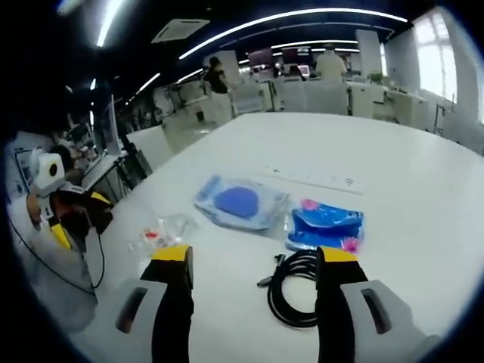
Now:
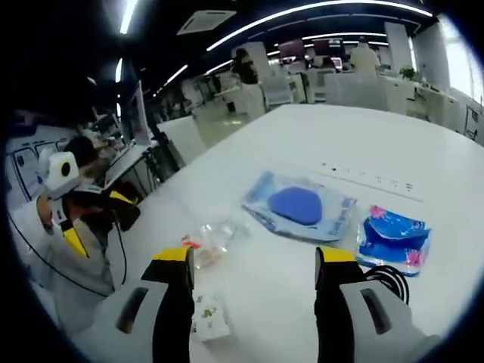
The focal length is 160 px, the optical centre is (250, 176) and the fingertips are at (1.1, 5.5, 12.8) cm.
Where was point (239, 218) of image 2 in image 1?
[190, 214]
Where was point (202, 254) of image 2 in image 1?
[159, 242]
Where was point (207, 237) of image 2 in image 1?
[163, 229]
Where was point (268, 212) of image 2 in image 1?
[213, 208]
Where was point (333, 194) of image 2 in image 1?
[269, 191]
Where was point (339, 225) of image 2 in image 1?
[270, 216]
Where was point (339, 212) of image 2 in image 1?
[271, 206]
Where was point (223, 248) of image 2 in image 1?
[176, 237]
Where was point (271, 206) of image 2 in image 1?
[216, 203]
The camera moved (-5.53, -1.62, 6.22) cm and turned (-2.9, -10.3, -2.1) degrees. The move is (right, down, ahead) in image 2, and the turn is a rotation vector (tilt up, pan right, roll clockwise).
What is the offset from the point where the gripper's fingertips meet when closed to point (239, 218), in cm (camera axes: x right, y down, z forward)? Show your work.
Same point in image 1: (190, 214)
Lens distortion: too large to triangulate
Estimated depth: about 31.9 cm
Right of the camera: about -2.4 cm
Down from the camera: about 8.6 cm
Offset = (right, down, depth) - fingertips = (-2.4, 8.6, 31.9) - (1.1, 5.5, 12.8) = (-3.5, 3.1, 19.1) cm
If I closed now, would that point be between the fingertips? no
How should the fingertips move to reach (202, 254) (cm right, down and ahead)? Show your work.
Same point in image 1: (159, 242)
Lens distortion: too large to triangulate
Estimated depth: about 22.3 cm
Right of the camera: about -7.6 cm
Down from the camera: about 12.3 cm
Offset = (right, down, depth) - fingertips = (-7.6, 12.3, 22.3) - (1.1, 5.5, 12.8) = (-8.7, 6.8, 9.5) cm
If I closed now, would that point be between the fingertips? no
